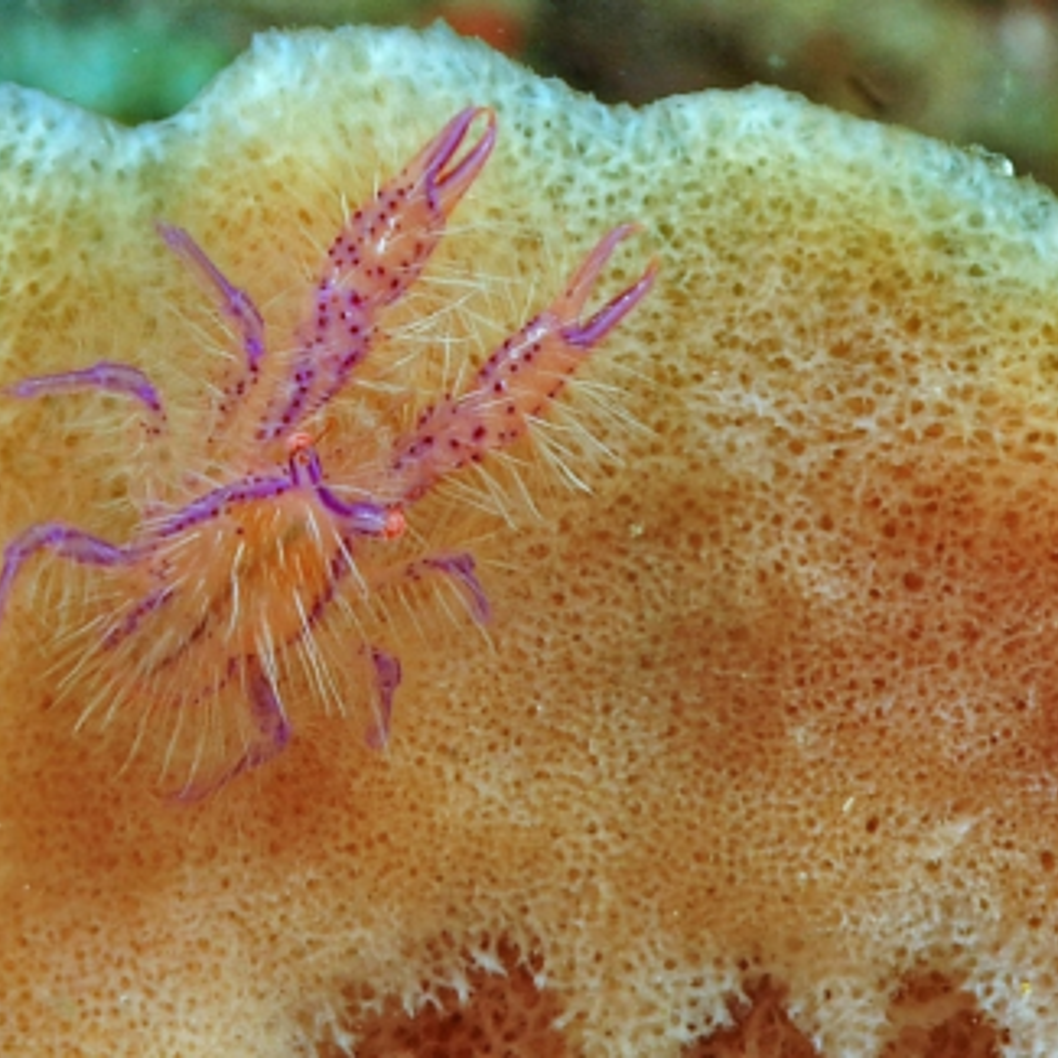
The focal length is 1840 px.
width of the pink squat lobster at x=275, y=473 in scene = 15 mm.
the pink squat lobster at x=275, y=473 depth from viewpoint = 61 mm.
